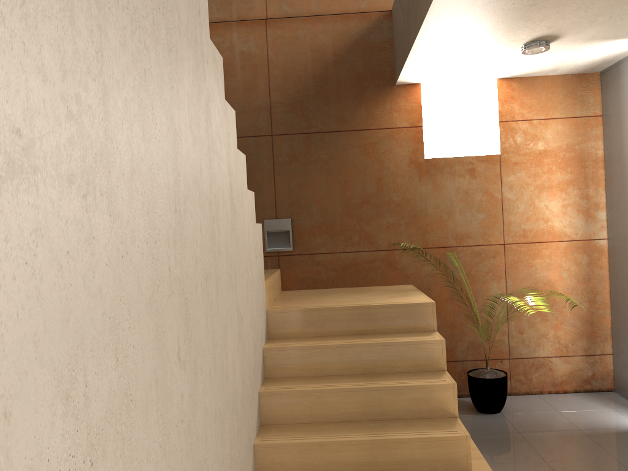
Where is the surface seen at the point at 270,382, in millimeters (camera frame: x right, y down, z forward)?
(-246, 828, 3054)

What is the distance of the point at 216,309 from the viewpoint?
1989mm

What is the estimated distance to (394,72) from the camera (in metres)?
4.33

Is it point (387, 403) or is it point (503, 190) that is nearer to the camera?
point (387, 403)

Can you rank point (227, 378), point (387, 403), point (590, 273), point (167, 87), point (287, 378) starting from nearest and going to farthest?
1. point (167, 87)
2. point (227, 378)
3. point (387, 403)
4. point (287, 378)
5. point (590, 273)

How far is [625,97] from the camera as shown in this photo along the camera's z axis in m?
3.93

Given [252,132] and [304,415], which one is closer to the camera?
[304,415]

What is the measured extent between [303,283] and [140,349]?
319cm

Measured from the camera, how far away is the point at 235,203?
249 centimetres

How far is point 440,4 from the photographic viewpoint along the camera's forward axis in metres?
2.77

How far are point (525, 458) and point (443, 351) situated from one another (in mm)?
836

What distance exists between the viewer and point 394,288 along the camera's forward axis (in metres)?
4.16

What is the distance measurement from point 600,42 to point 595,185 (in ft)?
3.97

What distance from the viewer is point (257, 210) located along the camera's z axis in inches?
173

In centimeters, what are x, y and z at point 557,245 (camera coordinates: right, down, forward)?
(193, 8, 431)

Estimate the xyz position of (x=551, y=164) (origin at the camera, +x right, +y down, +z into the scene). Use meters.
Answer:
(1.88, -0.56, 4.30)

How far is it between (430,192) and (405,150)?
1.29 feet

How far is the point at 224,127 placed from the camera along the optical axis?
7.68 ft

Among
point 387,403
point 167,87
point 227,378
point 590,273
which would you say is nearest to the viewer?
point 167,87

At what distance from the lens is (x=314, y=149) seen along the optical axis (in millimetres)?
4368

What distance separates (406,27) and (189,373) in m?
2.85

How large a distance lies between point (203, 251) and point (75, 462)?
1.01 metres

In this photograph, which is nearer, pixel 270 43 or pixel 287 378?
pixel 287 378
